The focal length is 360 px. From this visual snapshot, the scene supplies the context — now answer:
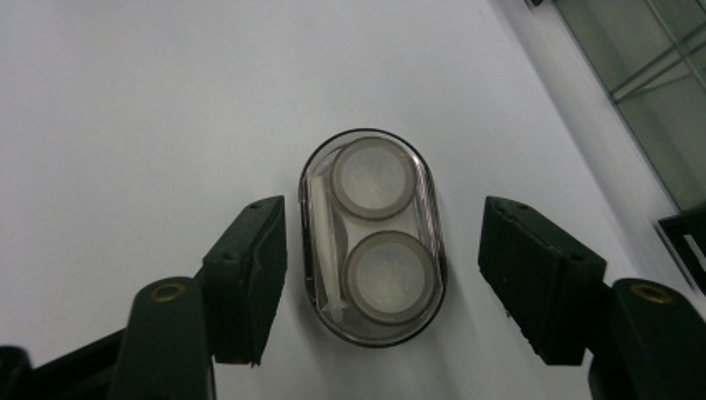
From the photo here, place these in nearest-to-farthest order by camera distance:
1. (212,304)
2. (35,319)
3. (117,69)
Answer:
(212,304) → (35,319) → (117,69)

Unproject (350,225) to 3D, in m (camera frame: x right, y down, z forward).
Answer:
(-0.001, 0.008, 0.107)

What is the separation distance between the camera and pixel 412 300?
101 mm

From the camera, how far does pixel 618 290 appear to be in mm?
62

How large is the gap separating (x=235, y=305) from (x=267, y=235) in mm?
18

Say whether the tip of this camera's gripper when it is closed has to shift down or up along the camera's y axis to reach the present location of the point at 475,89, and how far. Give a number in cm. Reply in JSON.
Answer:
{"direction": "up", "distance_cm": 4.8}

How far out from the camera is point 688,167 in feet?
0.384

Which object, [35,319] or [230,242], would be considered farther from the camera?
[35,319]

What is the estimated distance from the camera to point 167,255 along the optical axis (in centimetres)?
12.0

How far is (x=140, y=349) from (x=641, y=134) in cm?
16.1

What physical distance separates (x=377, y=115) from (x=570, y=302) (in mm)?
89

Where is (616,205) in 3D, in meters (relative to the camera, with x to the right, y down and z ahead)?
(0.094, 0.002, 0.127)

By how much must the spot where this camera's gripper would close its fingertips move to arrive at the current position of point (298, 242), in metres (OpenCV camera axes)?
(-0.027, 0.008, 0.010)

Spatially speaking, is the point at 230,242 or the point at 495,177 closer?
the point at 230,242

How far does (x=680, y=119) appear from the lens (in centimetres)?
11.4

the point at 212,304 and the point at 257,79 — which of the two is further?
the point at 257,79

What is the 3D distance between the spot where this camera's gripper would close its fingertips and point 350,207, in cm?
1.1

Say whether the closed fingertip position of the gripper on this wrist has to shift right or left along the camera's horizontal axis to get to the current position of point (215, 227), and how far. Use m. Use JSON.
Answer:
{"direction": "left", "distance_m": 0.055}

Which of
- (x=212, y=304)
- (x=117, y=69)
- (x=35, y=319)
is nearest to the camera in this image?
(x=212, y=304)

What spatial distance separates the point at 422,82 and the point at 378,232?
6.6 cm

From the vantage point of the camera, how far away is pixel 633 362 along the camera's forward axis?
0.169 feet

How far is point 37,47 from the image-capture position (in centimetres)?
13.7

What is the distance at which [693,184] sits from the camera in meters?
0.118

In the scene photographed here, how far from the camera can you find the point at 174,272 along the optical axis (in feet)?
0.391

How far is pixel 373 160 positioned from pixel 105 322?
0.100 metres

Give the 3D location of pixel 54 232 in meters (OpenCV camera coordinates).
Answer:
(-0.101, 0.011, 0.121)

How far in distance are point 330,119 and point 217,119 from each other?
41 mm
